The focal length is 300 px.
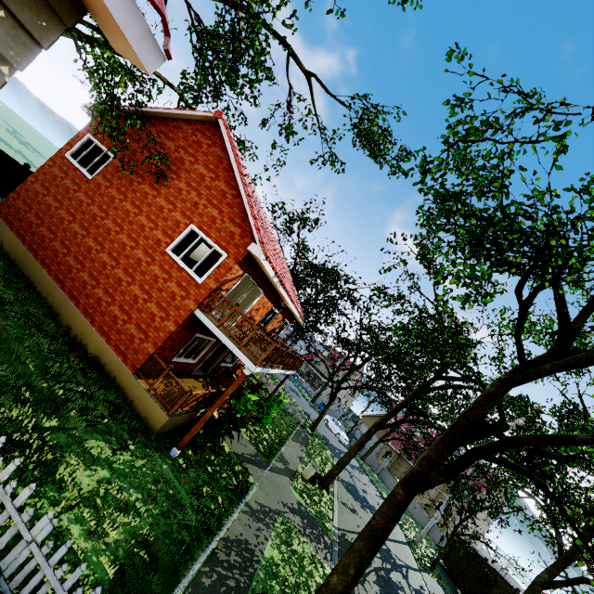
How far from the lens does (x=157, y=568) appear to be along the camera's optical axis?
605 centimetres

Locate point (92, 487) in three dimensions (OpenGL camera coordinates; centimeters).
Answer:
(-441, -411, -640)

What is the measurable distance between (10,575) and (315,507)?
13143 millimetres

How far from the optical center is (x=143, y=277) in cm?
1084

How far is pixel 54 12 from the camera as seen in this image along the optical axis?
7.20 ft

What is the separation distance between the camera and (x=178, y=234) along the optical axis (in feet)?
36.5

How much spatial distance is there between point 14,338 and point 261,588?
9432 mm

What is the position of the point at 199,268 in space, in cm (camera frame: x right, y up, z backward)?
(-460, 133, -1394)

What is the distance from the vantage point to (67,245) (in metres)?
11.6

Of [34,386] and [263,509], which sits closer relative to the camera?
[34,386]

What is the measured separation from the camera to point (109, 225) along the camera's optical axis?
11.6 m

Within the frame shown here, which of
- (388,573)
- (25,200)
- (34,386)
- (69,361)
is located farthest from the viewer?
(388,573)

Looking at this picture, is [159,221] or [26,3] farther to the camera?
[159,221]

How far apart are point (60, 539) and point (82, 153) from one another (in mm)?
14912

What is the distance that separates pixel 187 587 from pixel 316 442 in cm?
2158

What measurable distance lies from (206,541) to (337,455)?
23.7m

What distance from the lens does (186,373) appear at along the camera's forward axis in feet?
44.1

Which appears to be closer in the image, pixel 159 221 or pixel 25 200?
pixel 159 221

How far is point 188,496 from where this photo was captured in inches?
332

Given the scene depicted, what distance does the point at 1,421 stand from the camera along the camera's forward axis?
5.91 metres

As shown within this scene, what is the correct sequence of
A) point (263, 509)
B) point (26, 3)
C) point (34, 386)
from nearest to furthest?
point (26, 3) → point (34, 386) → point (263, 509)

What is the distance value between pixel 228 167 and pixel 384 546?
22183 mm

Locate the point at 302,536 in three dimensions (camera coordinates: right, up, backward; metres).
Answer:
(0.20, -9.23, -11.43)
